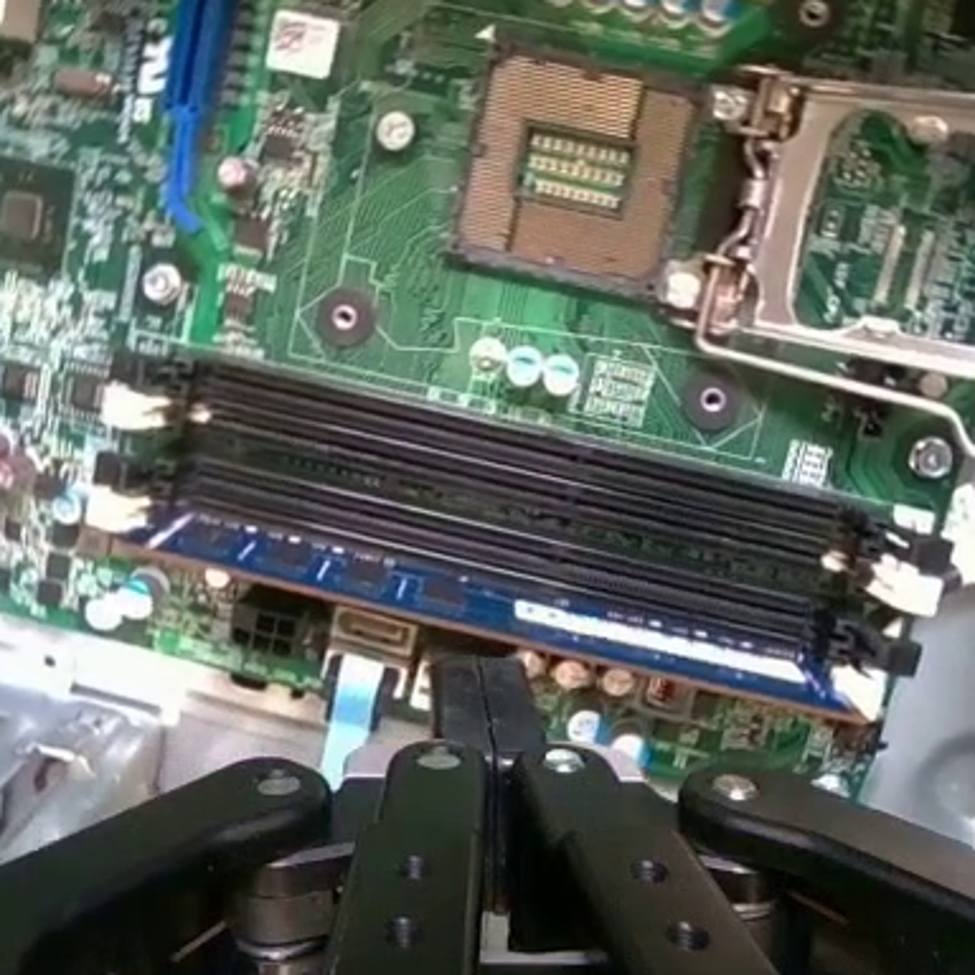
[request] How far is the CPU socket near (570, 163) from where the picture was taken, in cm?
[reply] 19.5
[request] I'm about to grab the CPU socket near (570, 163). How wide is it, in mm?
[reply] 40
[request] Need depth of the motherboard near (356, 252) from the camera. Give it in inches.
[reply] 8.0
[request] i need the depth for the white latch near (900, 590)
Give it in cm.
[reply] 18.4
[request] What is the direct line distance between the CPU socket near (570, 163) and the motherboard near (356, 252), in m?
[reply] 0.046
